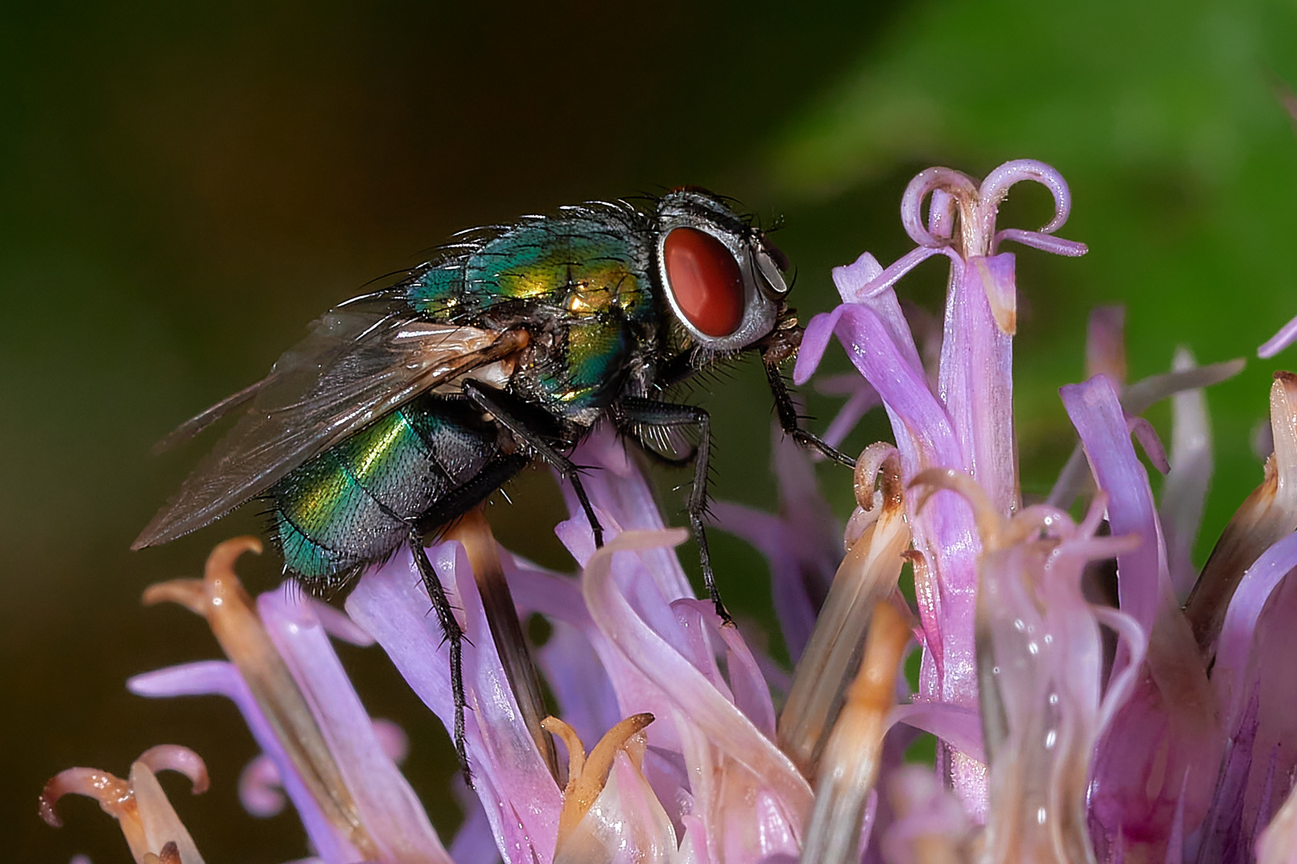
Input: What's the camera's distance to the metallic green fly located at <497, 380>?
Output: 3.3 cm
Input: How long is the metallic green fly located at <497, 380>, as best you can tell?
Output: 1.1 cm
